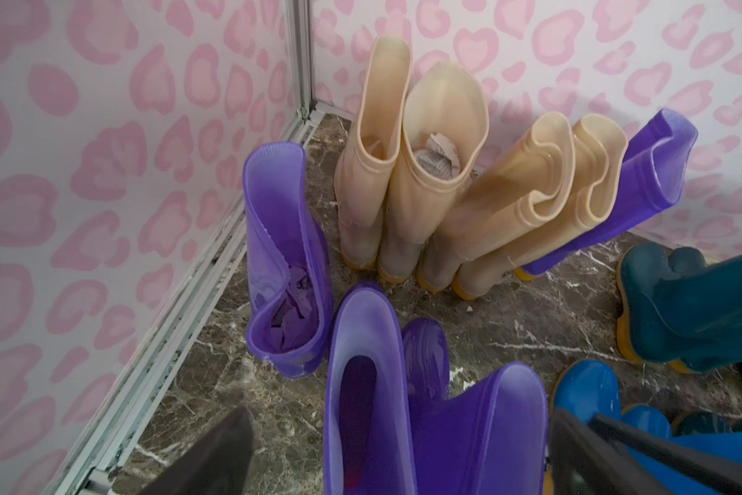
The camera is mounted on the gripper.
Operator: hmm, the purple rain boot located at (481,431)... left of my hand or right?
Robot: right
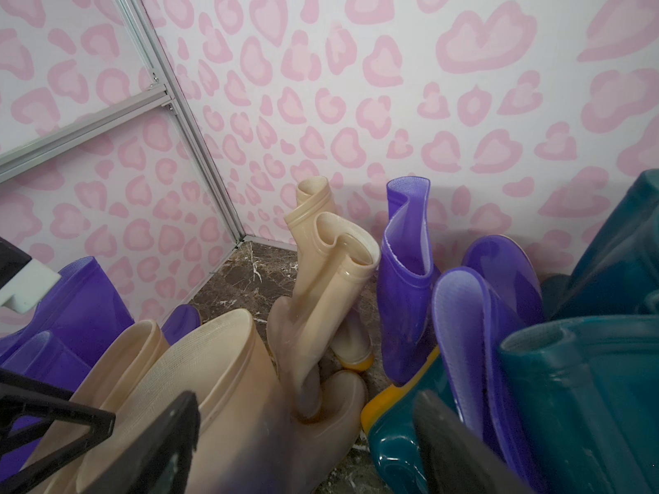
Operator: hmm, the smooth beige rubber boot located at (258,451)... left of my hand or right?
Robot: left
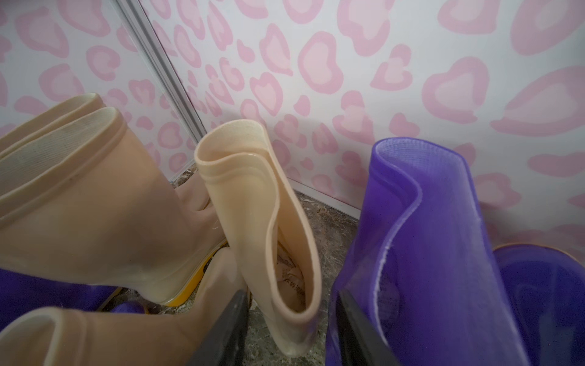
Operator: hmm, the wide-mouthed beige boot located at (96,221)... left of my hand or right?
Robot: left
